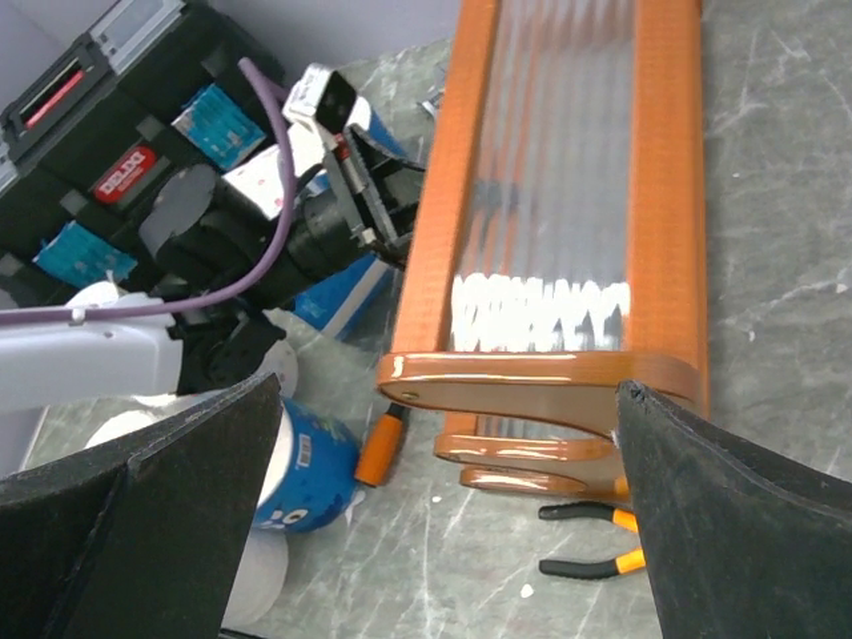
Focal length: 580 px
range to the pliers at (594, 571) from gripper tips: 33.5 cm
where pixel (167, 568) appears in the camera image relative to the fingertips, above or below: below
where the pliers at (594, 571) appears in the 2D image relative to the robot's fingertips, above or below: below
